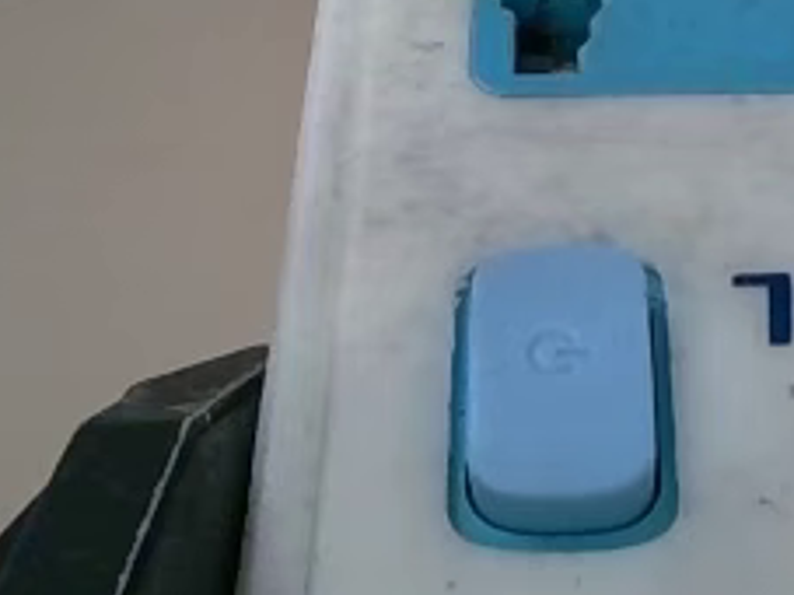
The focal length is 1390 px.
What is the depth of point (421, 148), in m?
0.091
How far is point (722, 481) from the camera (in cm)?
7.6
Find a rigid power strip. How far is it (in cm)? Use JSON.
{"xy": [739, 498], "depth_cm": 7.5}
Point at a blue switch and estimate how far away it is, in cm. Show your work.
Location: (561, 358)
Edges: (459, 395), (659, 395)
Span in pixels = 659 - 459 = 200 px
True span ≈ 1.1 cm
Distance = focal length × true span / span in pixels = 1390 × 1.1 / 200 = 7.6 cm
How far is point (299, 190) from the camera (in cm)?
9.1
